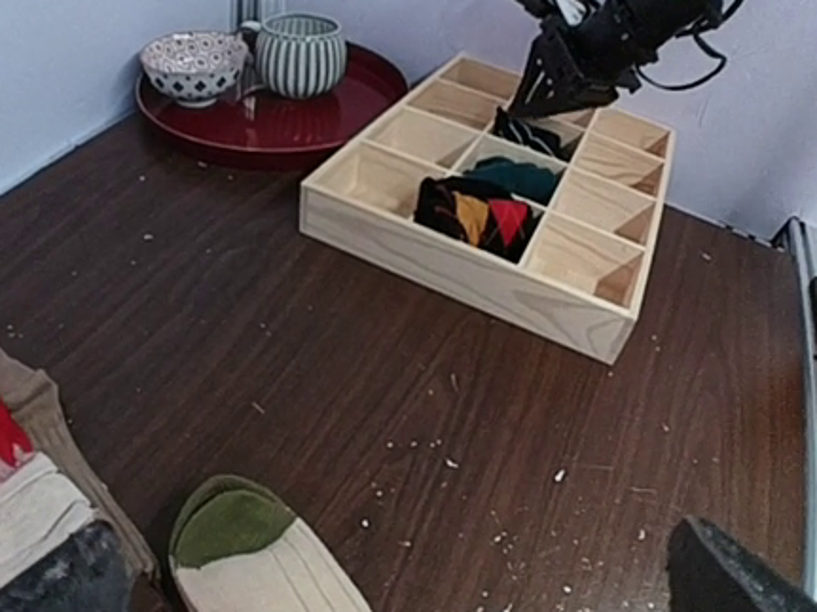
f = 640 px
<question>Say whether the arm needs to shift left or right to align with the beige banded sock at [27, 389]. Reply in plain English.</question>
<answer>I'd say left.</answer>
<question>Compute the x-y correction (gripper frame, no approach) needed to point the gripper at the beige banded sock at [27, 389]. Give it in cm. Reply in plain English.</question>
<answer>Move 22.3 centimeters left and 13.6 centimeters down.</answer>
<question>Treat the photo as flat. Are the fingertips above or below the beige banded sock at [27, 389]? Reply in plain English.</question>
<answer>The fingertips appear below the beige banded sock at [27, 389] in the photo.</answer>
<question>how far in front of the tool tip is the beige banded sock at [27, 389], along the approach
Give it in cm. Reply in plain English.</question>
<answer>19.7 centimeters from the fingertips.</answer>
